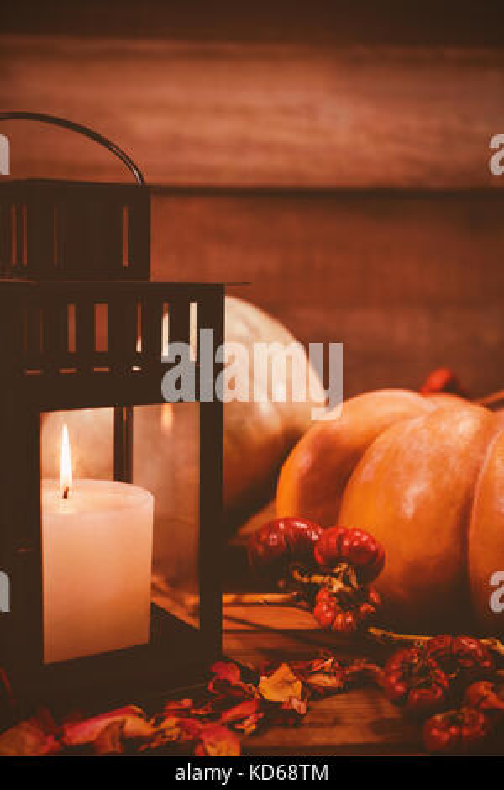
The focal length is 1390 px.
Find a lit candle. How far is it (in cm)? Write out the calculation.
Position in the image: (94, 563)
Opposite edges: (66, 427), (94, 653)
Apparent span = √((94 - 66)² + (653 - 427)²) = 228 px
Real span ≈ 12.6 cm
Depth = focal length × real span / apparent span = 1390 × 12.6 / 228 = 76.8 cm
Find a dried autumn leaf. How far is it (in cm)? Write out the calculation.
Position in the image: (103, 721)
Opposite edges: (63, 735), (148, 721)
Apparent span = √((148 - 63)² + (735 - 721)²) = 86 px
Real span ≈ 4.5 cm
Depth = focal length × real span / apparent span = 1390 × 4.5 / 86 = 72.7 cm
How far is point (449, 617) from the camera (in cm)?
87.0
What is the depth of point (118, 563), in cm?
78.2
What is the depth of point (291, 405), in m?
1.101
